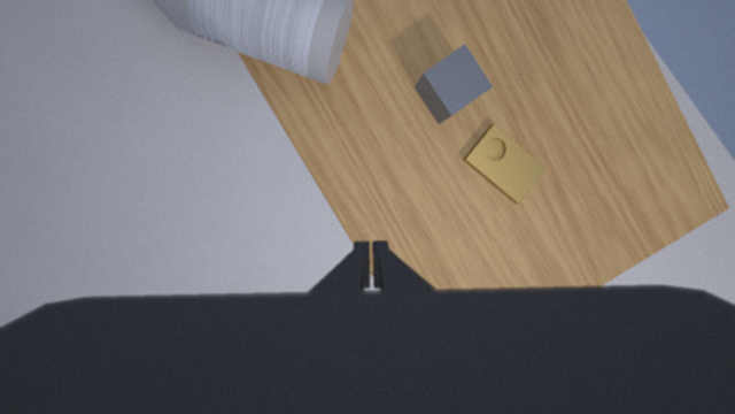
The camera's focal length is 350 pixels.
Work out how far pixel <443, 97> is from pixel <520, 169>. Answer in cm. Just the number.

10.0

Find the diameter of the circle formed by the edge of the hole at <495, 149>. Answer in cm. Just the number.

2.0

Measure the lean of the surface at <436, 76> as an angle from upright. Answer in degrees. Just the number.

90

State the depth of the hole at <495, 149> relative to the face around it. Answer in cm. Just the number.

0.5

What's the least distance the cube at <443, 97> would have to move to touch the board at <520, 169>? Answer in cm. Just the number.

2.7

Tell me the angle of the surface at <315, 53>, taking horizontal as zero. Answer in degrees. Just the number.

43

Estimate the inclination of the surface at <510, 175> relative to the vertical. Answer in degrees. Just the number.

90

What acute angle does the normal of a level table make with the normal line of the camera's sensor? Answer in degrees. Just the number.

5

